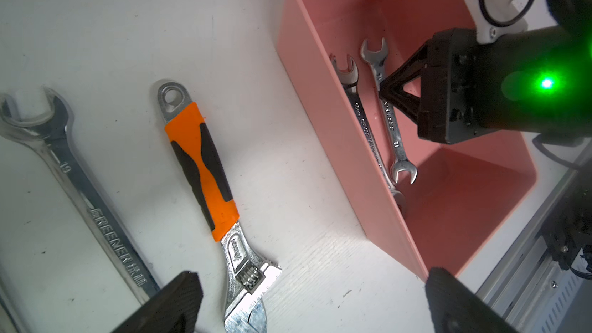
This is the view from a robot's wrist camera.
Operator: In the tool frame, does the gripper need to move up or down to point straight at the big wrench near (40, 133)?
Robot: up
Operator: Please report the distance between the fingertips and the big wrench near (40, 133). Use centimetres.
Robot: 20.4
